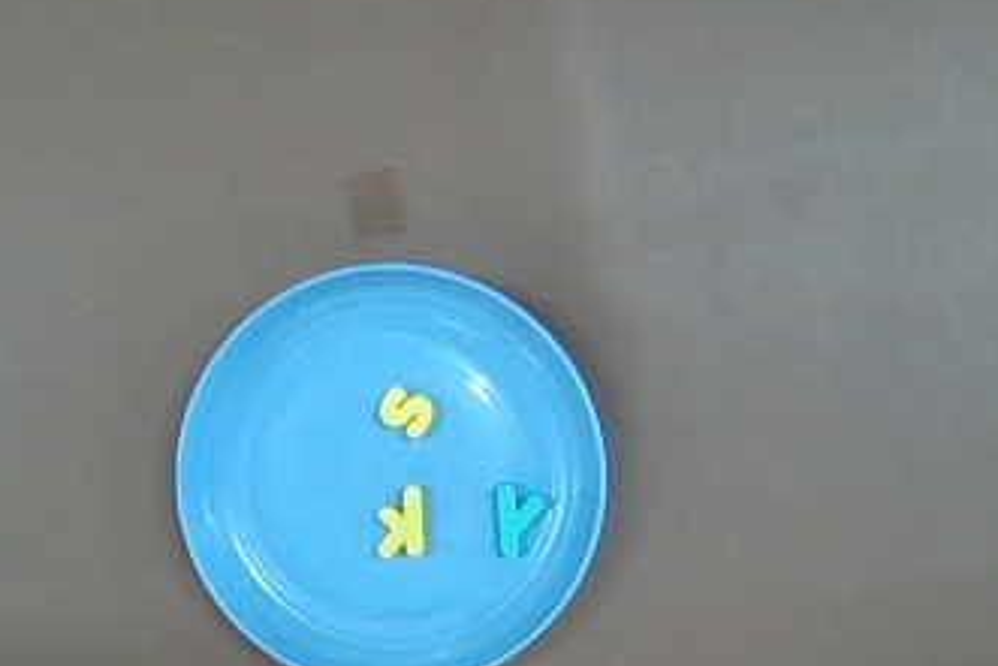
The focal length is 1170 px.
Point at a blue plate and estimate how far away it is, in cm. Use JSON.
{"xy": [378, 381], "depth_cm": 55.2}
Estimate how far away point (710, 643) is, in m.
0.56
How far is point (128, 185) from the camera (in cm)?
55.4
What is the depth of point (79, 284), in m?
0.56
